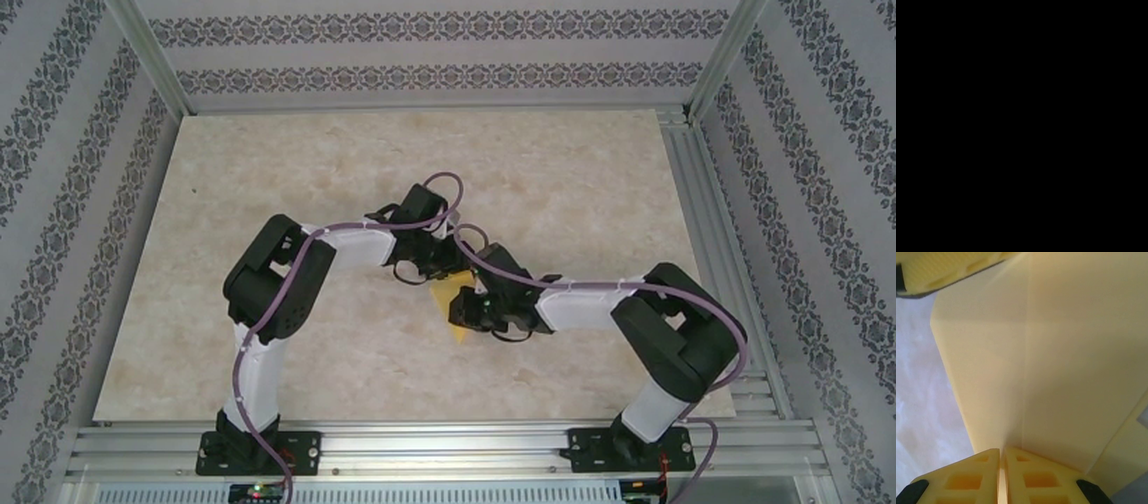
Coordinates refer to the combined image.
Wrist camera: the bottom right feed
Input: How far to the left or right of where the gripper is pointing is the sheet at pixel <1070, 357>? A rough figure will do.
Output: Estimate: 1in to the right.
